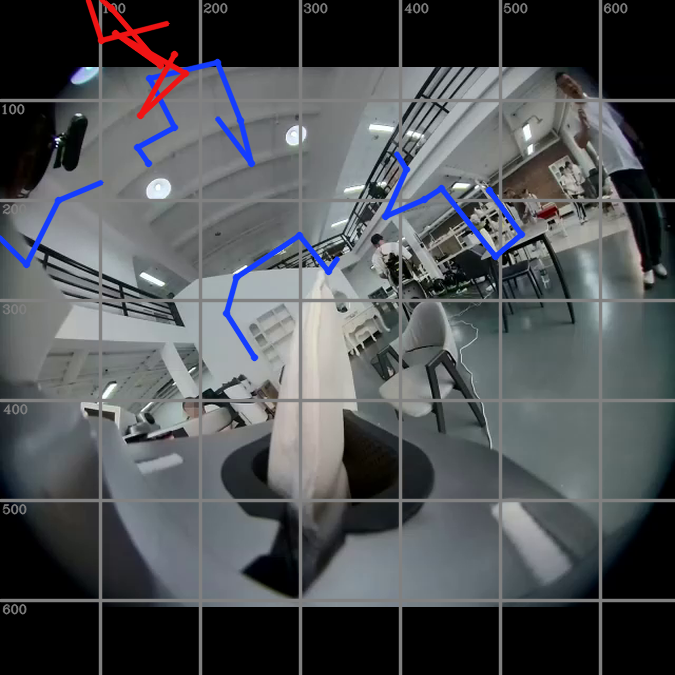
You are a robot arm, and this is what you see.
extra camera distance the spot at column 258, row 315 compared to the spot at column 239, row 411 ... 1.25m
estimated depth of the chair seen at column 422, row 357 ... 0.99m
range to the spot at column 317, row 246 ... 5.89m
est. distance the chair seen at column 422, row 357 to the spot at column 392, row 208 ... 4.15m
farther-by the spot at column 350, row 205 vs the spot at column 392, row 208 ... 3.47m
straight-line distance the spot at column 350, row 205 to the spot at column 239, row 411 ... 9.26m
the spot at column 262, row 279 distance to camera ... 3.37m
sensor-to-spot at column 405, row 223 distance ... 3.38m
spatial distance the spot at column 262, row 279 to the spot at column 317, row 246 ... 3.51m
